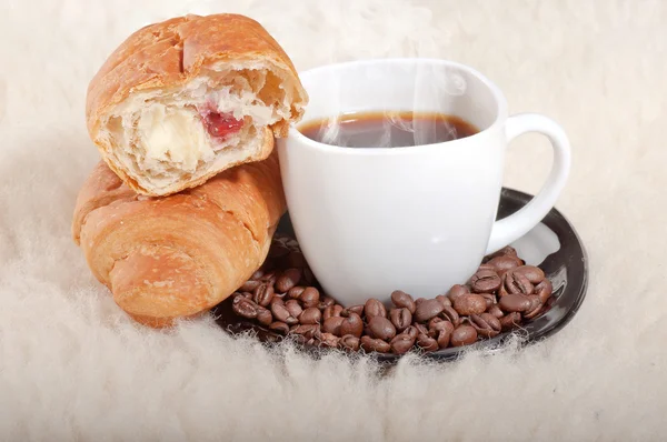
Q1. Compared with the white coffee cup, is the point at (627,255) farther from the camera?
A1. yes

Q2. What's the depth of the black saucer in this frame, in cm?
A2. 60.7

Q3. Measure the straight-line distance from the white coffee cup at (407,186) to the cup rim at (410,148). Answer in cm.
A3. 1.5

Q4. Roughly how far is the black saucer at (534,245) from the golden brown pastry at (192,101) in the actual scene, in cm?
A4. 15.9

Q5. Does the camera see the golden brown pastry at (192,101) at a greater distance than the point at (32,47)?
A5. no

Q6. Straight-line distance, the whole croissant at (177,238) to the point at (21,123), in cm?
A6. 19.3

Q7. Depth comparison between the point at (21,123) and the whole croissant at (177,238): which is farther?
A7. point at (21,123)

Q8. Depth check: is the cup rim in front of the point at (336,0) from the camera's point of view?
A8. yes

